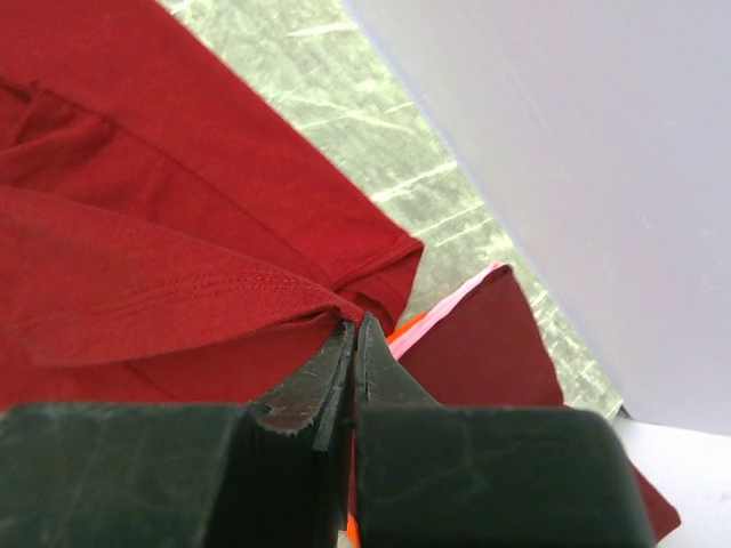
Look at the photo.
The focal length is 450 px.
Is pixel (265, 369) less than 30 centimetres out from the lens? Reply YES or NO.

YES.

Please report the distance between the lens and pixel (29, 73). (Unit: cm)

I'd estimate 26.8 centimetres.

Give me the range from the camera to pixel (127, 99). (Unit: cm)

Close to 29.1 centimetres.

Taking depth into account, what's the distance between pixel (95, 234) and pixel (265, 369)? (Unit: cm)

I'd say 9.8 centimetres.

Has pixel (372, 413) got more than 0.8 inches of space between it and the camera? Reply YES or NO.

YES.

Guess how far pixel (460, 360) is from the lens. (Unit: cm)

32.1 centimetres from the camera.

